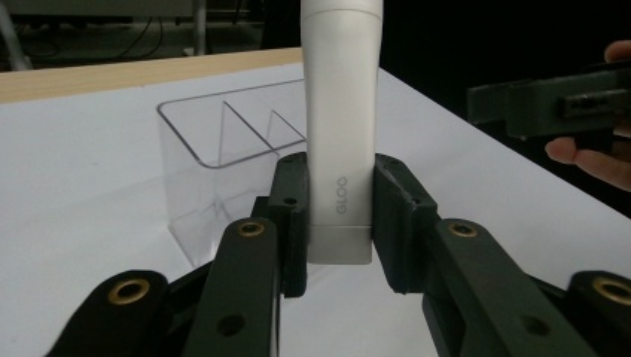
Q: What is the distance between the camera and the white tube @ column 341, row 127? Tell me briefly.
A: About 8.7 cm from the camera.
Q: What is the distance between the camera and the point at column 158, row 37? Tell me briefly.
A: About 177.3 cm from the camera.
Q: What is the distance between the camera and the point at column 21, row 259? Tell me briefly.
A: About 19.6 cm from the camera.
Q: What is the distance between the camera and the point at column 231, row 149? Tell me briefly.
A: About 21.7 cm from the camera.
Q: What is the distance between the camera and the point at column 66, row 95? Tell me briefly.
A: About 34.6 cm from the camera.
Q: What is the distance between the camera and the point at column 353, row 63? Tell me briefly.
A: About 8.3 cm from the camera.
